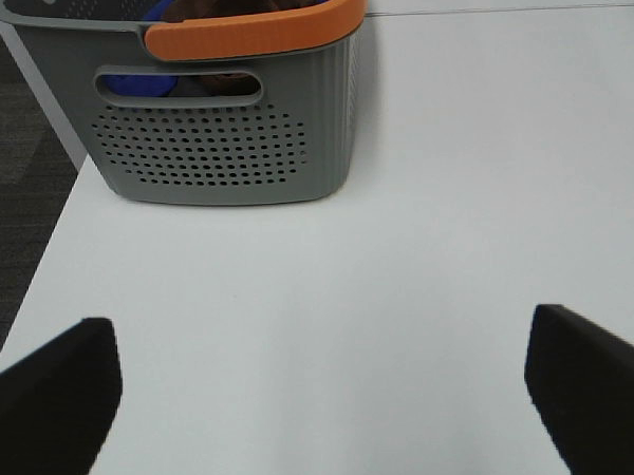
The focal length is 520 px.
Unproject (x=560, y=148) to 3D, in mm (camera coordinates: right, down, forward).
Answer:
(239, -88, 511)

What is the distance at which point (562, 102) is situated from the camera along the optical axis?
1.814ft

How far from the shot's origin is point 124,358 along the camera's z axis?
15.68 inches

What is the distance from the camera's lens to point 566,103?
0.551m

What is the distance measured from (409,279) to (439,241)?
48 mm

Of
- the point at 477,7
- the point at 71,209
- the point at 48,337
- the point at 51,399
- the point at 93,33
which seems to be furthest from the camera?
the point at 477,7

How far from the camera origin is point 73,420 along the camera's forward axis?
10.2 centimetres

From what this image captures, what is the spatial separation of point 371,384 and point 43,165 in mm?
1468

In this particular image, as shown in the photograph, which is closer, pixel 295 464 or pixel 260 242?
pixel 295 464

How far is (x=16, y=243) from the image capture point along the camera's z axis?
1356 mm

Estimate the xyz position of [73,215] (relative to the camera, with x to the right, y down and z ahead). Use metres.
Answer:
(-0.227, -0.021, 0.491)

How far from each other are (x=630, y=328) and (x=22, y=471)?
16.21 inches

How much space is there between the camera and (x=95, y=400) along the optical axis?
0.363 ft

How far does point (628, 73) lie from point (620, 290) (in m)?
0.303

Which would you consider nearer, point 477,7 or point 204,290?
point 204,290

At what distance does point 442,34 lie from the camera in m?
0.649

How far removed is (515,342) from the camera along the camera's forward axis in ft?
1.272

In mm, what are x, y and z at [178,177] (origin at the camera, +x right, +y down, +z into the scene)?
(-120, -52, 450)

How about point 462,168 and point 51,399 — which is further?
point 462,168

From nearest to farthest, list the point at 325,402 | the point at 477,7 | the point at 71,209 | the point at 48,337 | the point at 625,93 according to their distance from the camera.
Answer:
the point at 325,402 < the point at 48,337 < the point at 71,209 < the point at 625,93 < the point at 477,7

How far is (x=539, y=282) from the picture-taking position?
418mm

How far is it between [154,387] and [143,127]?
0.195 metres

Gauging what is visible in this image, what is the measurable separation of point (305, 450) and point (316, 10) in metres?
0.284
